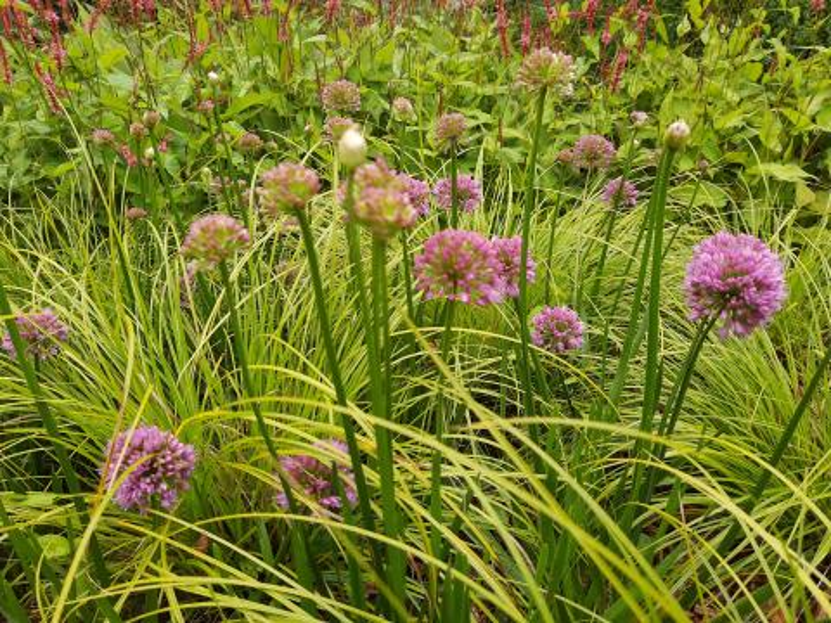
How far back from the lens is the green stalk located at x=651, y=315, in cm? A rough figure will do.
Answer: From the lens, the green stalk located at x=651, y=315 is about 62 centimetres away.
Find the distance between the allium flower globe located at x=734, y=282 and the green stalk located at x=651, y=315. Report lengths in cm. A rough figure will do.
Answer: From the allium flower globe located at x=734, y=282 to the green stalk located at x=651, y=315 it is 5 centimetres.
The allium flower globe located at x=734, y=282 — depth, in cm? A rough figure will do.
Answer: The allium flower globe located at x=734, y=282 sits 61 centimetres from the camera.
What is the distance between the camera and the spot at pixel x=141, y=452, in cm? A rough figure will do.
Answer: The camera is separated from the spot at pixel x=141, y=452 by 61 centimetres.
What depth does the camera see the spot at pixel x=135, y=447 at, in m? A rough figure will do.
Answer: The distance from the camera to the spot at pixel x=135, y=447 is 0.61 metres.
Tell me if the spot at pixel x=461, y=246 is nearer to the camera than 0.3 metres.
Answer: No
